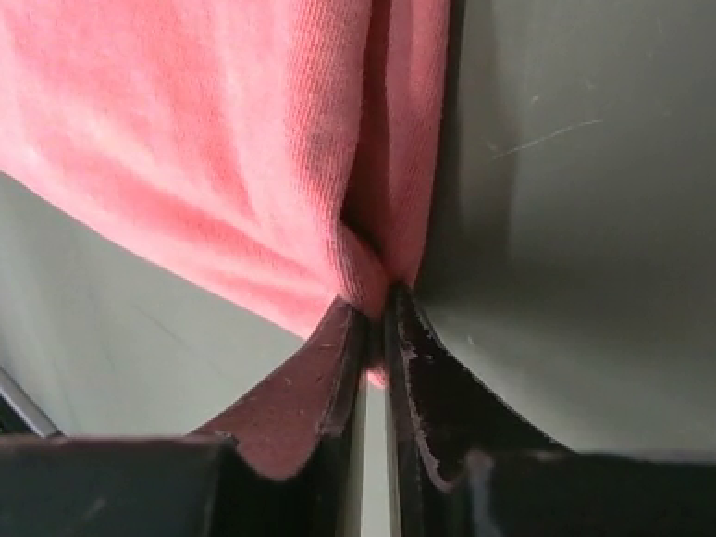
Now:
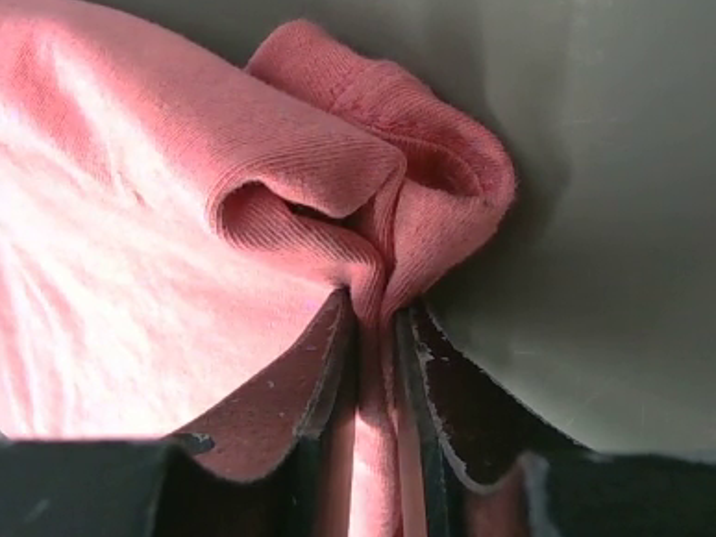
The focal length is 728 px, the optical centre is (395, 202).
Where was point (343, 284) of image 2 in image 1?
moved
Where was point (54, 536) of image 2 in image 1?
on the gripper
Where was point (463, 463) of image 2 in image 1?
on the gripper
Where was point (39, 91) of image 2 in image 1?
out of view
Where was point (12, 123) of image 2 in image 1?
out of view
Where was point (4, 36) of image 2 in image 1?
out of view
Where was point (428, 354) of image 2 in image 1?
on the gripper
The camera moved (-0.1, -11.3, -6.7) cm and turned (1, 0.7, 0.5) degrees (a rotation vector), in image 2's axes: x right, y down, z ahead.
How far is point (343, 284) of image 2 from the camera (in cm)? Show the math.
Same point in image 1: it moved, so can't triangulate
Estimated depth ≈ 13.3 cm
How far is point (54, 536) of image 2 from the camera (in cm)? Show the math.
Same point in image 1: it moves with the camera, so can't triangulate
Estimated depth ≈ 3.1 cm
